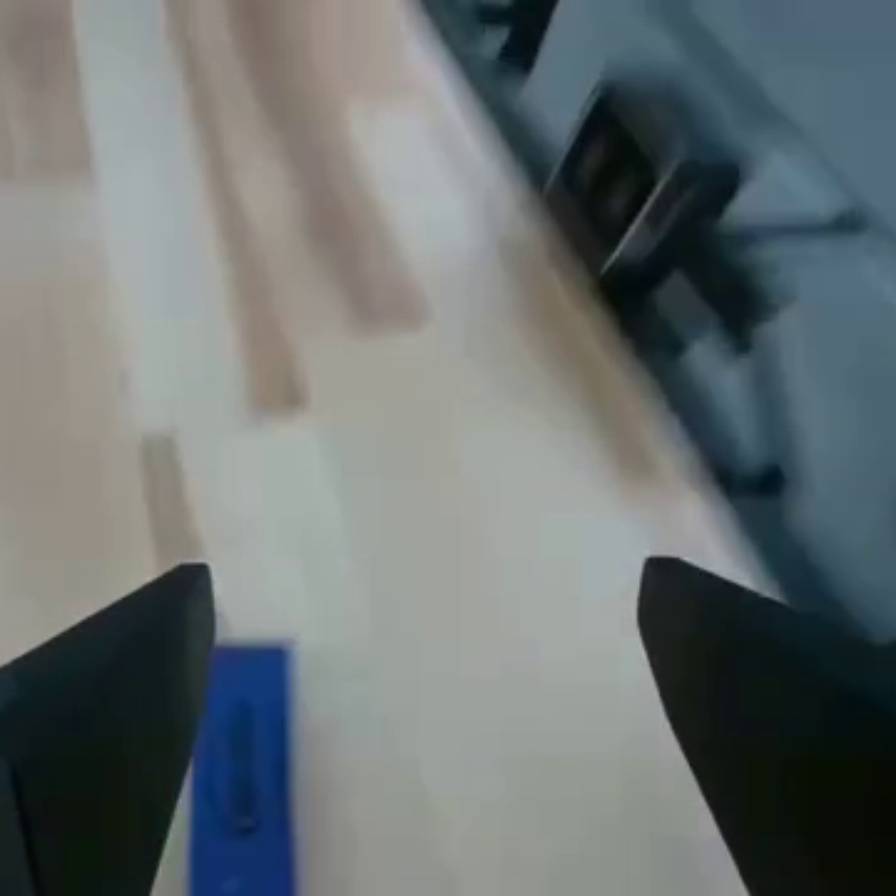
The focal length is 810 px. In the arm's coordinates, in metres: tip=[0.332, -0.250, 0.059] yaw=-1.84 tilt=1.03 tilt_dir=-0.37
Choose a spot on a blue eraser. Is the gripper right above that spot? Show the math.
Blue eraser: pixel (245, 857)
Where the gripper would land: (347, 749)
Offset right in the image ≈ -0.019 m
Offset up in the image ≈ -0.022 m
Image right, in the arm's axes = (cos(yaw), sin(yaw)) = (cos(-1.84), sin(-1.84)) = (-0.266, -0.964)
Image up, in the arm's axes = (-sin(yaw), cos(yaw)) = (0.964, -0.266)
Move = offset right * image right + offset up * image up = -0.019 * (-0.266, -0.964) + (-0.022) * (0.964, -0.266) = (-0.016, 0.024) m
Goal = tip + move = (0.332, -0.250) + (-0.016, 0.024) = (0.316, -0.226) m
Length of the move = sqrt((-0.016)^2 + 0.024^2) = 0.029 m
Lined up (within 0.02 m)? 0.029 >= 0.02, so no
